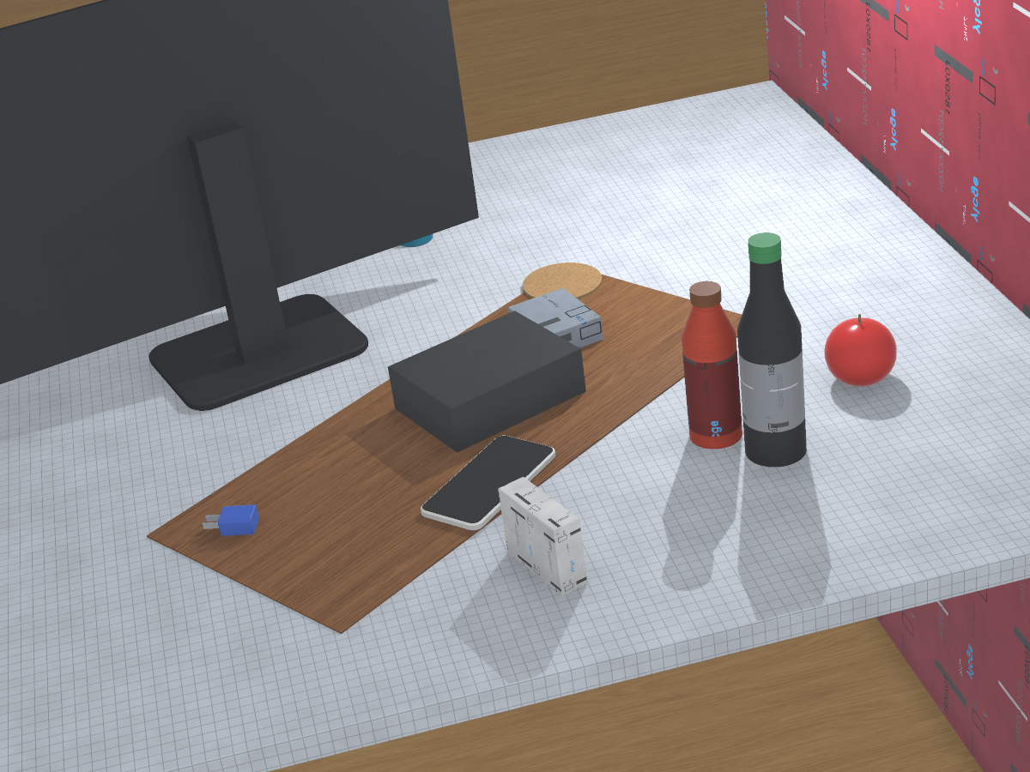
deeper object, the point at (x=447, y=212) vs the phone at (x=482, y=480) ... The point at (x=447, y=212).
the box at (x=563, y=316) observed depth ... 2.01 m.
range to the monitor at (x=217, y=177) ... 1.94 m.
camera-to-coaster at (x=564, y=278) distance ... 2.14 m.
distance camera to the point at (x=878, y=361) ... 1.83 m.
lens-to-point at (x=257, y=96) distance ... 1.95 m.
